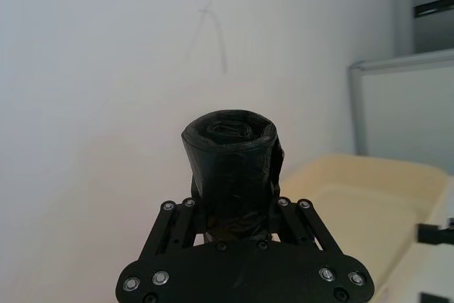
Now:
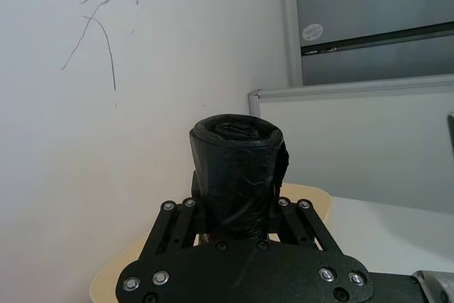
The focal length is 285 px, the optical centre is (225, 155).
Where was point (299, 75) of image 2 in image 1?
[409, 40]
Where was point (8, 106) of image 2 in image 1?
[147, 95]
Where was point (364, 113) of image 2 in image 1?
out of view
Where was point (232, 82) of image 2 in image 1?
[332, 56]
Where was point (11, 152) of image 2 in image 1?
[150, 131]
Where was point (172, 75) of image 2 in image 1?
[274, 55]
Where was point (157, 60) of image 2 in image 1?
[261, 42]
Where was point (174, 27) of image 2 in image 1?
[276, 6]
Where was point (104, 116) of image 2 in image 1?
[216, 98]
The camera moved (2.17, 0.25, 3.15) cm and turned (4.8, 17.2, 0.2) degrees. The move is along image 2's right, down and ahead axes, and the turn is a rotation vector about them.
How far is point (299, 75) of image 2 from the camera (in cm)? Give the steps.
Same point in image 1: (409, 40)
Lens distortion: small
Corrected for the turn = (409, 40) rotated by (-4.8, -17.2, -0.2) degrees = (301, 79)
Shift in y = 79 - 75 = 4 px, too small to triangulate
Depth ≈ 100.5 cm
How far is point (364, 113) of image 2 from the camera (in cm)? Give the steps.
Same point in image 1: out of view, so can't triangulate
Depth ≈ 65.1 cm
